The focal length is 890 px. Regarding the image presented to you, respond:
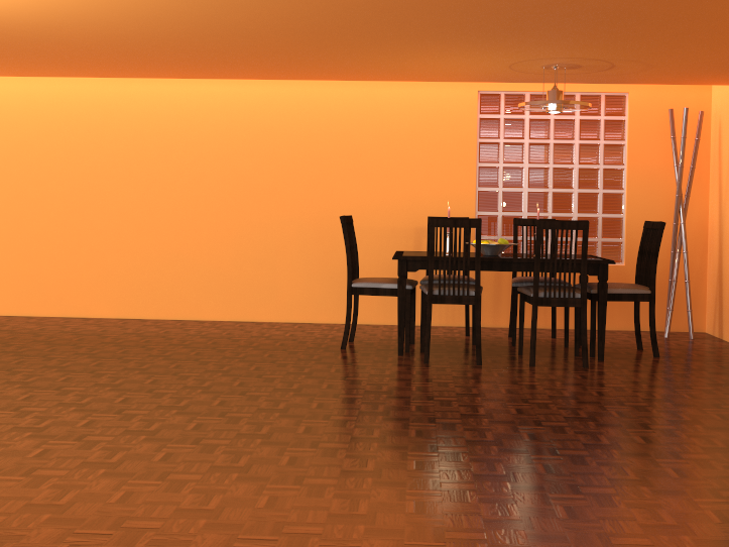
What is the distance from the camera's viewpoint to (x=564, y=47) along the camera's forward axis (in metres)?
4.69

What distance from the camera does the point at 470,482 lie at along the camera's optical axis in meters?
2.77

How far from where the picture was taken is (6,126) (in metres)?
6.63

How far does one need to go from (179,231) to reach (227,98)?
1.04m

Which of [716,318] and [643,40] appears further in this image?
[716,318]

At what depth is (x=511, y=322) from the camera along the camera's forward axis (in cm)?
598

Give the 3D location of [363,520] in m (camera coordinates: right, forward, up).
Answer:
(0.00, 2.43, -0.66)

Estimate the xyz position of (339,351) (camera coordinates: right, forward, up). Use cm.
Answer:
(-15, 529, -46)

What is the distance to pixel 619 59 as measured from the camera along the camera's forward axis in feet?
16.4

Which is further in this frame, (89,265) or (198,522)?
(89,265)

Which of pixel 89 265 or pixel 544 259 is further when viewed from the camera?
pixel 89 265

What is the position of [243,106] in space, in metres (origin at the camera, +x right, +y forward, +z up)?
(-0.89, 6.52, 1.22)

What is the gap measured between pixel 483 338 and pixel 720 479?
10.2 feet

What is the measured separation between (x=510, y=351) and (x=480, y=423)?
6.20 ft

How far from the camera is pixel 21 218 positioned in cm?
667

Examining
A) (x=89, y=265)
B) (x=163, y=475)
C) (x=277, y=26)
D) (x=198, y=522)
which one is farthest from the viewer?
(x=89, y=265)

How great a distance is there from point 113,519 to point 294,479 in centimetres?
58

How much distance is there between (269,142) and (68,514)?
4.38 metres

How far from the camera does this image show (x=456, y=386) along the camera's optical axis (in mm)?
4303

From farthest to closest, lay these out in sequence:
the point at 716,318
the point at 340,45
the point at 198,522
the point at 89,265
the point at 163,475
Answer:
1. the point at 89,265
2. the point at 716,318
3. the point at 340,45
4. the point at 163,475
5. the point at 198,522

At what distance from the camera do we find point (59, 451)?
306 centimetres

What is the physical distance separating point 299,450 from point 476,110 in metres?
3.90

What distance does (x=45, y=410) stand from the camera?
3.67m
